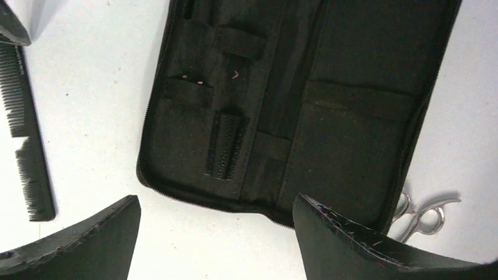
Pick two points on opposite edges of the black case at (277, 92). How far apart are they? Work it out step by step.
Actual size ≈ 20.7 cm
Edges: (157, 66), (421, 123)
Size in the image = √((421 − 157)² + (123 − 66)²) = 270 px
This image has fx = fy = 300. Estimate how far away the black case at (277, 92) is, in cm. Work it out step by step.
Depth = focal length × actual size ÷ size in the image = 300 × 20.7 ÷ 270 = 23.0 cm
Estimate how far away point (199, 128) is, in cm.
25.4
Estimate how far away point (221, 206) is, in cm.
25.9
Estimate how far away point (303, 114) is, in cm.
24.7
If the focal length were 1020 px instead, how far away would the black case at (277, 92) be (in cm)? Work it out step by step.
Depth = focal length × actual size ÷ size in the image = 1020 × 20.7 ÷ 270 = 78.2 cm
